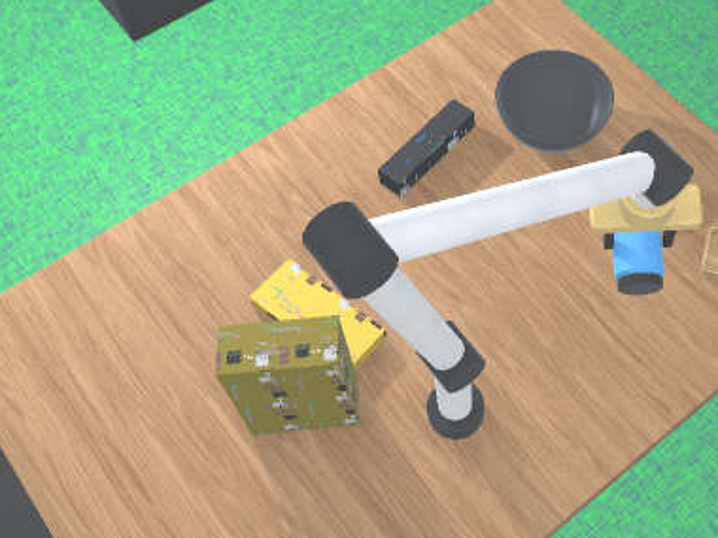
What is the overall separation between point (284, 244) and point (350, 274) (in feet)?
2.40

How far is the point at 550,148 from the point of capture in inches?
61.94

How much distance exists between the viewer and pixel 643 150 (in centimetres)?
110.6

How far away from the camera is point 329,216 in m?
0.92

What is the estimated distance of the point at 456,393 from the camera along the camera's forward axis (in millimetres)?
1317

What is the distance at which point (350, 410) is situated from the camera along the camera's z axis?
140.2 centimetres

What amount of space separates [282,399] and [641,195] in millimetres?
546

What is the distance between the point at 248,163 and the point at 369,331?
0.40m

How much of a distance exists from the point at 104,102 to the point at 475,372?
186.0 cm

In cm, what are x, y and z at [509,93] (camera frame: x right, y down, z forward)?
(25.4, -30.0, 166.8)

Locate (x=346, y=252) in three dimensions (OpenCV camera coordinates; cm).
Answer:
(-1.1, -1.5, 90.0)

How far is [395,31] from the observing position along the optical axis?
2842 mm

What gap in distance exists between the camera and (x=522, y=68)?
166.7 centimetres

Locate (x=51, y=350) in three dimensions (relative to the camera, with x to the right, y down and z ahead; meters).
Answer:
(-0.452, 0.120, 1.575)

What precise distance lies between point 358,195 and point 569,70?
0.42 metres

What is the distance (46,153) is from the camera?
2755 mm

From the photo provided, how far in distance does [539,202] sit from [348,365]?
0.46 m

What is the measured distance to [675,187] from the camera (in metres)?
1.12
